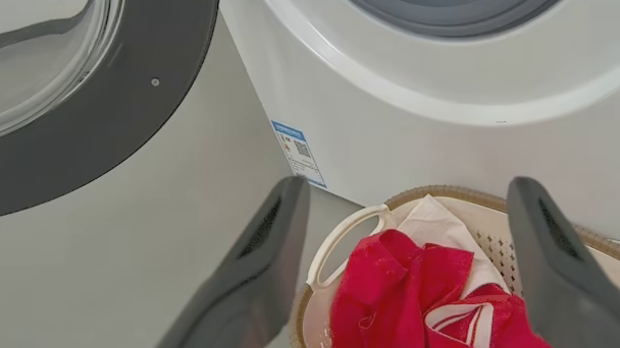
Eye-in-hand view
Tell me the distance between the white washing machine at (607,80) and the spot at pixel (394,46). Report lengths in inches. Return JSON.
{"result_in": 8}
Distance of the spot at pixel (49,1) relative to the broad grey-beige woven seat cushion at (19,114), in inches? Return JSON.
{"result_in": null}
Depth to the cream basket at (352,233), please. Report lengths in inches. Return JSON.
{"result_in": 20}
